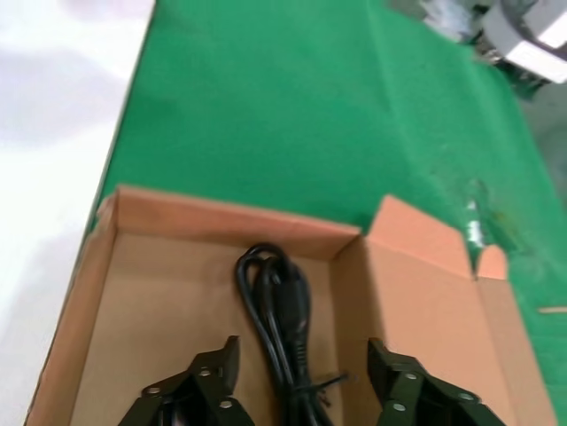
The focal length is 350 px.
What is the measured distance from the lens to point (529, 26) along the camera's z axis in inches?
89.51

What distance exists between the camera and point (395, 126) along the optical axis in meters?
0.433

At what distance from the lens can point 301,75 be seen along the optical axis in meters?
0.408

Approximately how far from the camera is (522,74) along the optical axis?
2458 mm

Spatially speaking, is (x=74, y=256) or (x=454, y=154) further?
(x=454, y=154)

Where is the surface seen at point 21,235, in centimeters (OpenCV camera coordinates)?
(-16.5, 1.3, 21.5)

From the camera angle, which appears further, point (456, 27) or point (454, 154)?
point (456, 27)

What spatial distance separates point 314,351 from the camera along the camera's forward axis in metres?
0.260

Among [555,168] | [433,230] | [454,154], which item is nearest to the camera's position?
[433,230]

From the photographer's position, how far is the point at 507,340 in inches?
13.25

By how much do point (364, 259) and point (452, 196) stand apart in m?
0.214

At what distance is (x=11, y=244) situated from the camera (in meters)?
0.211

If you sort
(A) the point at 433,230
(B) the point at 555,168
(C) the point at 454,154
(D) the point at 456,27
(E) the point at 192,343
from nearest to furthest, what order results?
1. (E) the point at 192,343
2. (A) the point at 433,230
3. (C) the point at 454,154
4. (B) the point at 555,168
5. (D) the point at 456,27

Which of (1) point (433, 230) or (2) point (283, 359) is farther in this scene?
(1) point (433, 230)

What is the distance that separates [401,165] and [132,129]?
0.939 ft

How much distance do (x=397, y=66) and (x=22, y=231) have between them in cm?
49.3

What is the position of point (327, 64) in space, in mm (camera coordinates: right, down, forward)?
(53, -191, 438)

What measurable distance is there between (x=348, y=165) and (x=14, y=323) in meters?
0.303

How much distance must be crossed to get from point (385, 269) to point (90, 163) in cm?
23.4

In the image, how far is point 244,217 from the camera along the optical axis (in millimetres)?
239

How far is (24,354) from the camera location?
18.8 centimetres

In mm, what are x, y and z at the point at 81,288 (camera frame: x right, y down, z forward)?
(-110, 40, 186)

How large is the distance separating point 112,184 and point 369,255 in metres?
0.199
